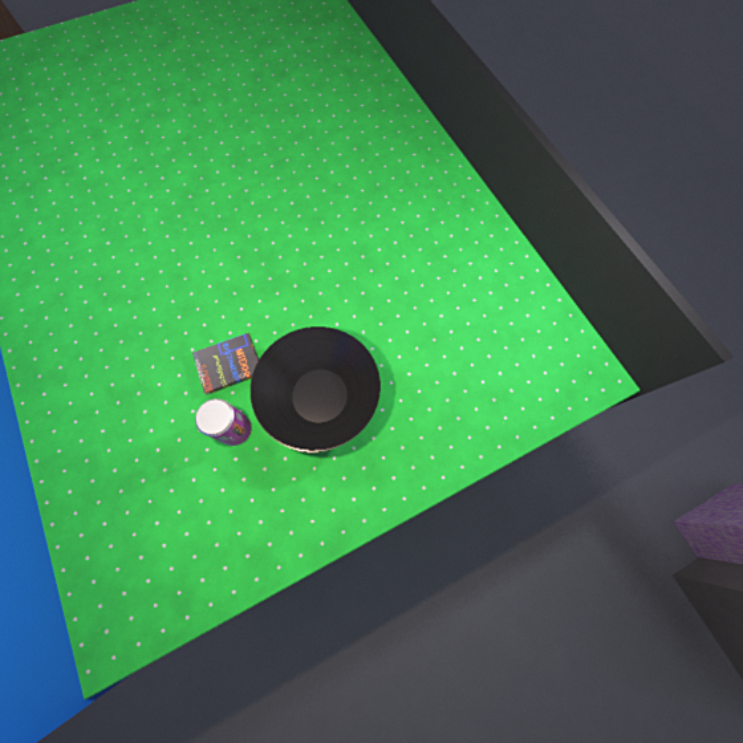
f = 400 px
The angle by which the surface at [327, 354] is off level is 46 degrees.
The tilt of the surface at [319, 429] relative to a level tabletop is 45 degrees.
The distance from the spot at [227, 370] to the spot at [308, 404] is 0.18m.
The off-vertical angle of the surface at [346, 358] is 44 degrees.
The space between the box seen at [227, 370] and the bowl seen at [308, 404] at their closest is 0.04m.
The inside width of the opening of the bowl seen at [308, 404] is 0.24m.
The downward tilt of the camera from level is 71 degrees.
